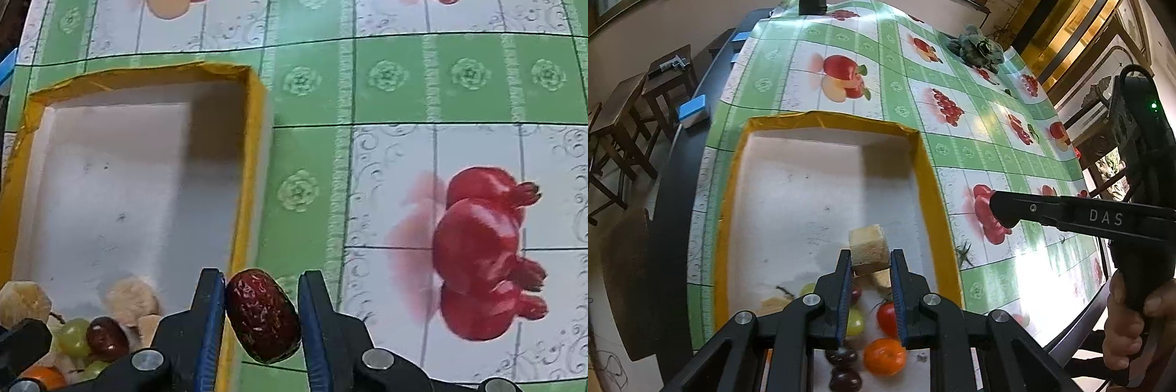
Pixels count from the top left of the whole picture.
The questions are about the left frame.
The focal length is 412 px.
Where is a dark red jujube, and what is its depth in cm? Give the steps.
Location: (263, 323)
Endpoints: (233, 330), (291, 301)
Size in the image = √((291 - 233)² + (330 - 301)²) = 65 px
Actual size ≈ 1.8 cm
Depth = focal length · actual size / size in the image = 412 · 1.8 / 65 = 11.4 cm
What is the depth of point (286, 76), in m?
0.250
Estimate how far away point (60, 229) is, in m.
0.271
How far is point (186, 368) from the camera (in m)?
0.076
